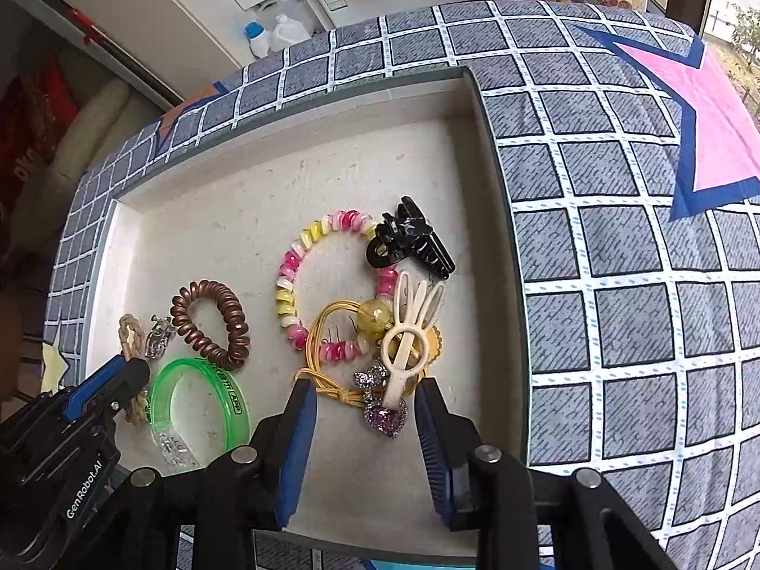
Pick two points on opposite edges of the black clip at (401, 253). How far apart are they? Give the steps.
True span ≈ 2.7 cm
Edge pixels: (382, 267), (433, 231)
Span in the image = √((433 - 382)² + (267 - 231)²) = 62 px
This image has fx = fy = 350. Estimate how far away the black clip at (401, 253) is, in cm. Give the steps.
Distance = focal length × true span / span in the image = 350 × 2.7 / 62 = 15.2 cm
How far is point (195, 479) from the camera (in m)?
0.073
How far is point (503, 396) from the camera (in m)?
0.128
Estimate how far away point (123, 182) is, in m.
0.304
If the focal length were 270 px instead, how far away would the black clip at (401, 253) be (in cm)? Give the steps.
Distance = focal length × true span / span in the image = 270 × 2.7 / 62 = 11.8 cm
